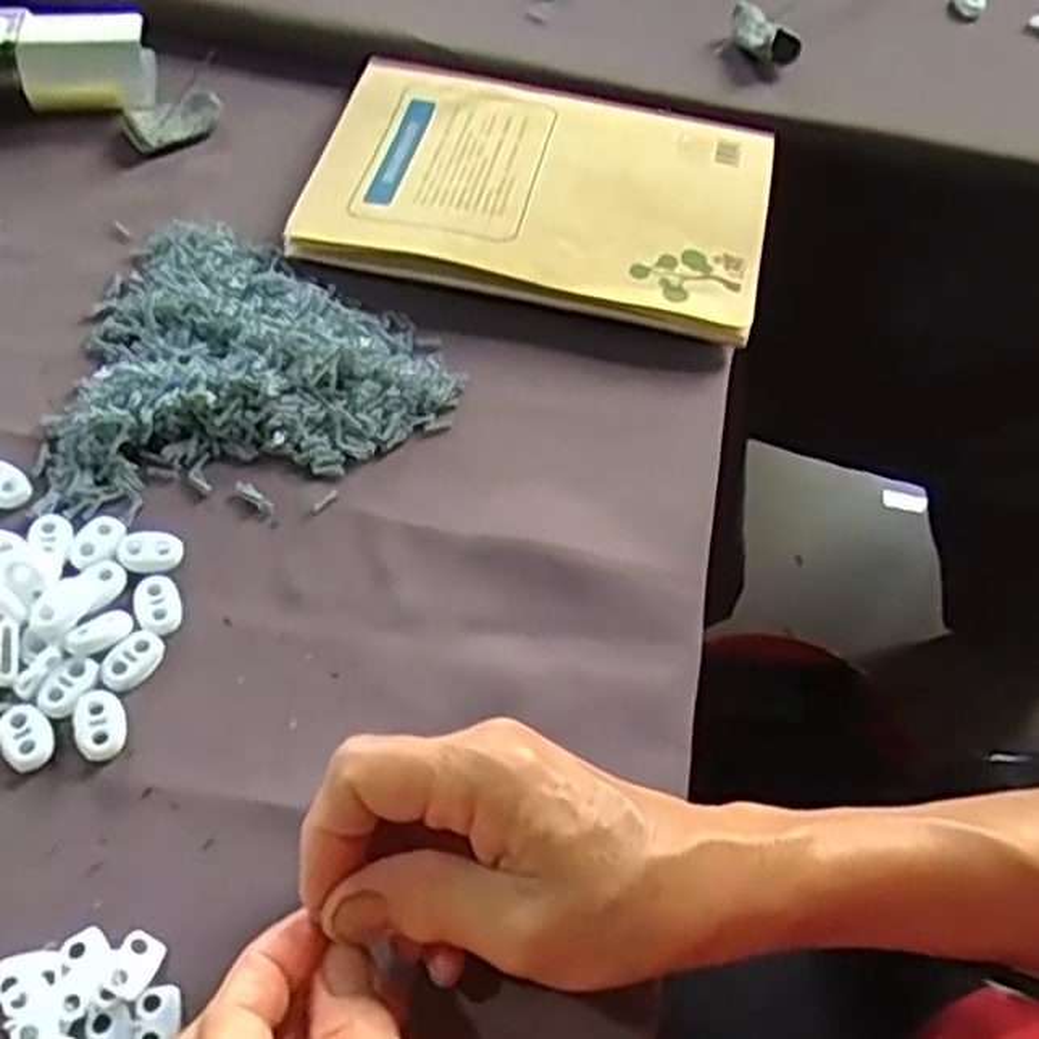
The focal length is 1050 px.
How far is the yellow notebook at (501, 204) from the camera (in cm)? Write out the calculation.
Endpoints: (319, 156), (762, 245)
Physical size ≈ 20.8 cm
Size in pixels = √((762 - 319)² + (245 - 156)²) = 452 px
Distance from the camera = focal length × physical size / size in pixels = 1050 × 20.8 / 452 = 48.3 cm
